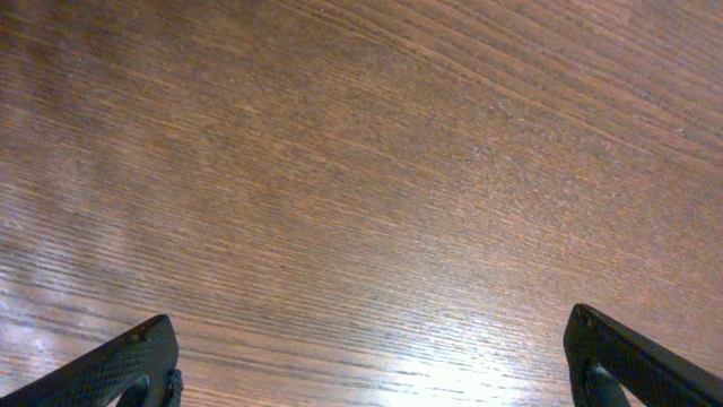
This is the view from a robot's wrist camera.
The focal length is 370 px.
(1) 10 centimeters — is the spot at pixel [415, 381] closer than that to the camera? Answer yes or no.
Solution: No.
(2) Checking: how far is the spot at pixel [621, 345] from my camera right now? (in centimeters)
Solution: The spot at pixel [621, 345] sits about 7.0 centimeters away.
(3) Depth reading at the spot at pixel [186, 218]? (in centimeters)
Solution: It's 16.1 centimeters away.
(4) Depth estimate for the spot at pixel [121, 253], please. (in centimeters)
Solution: The spot at pixel [121, 253] sits about 15.9 centimeters away.
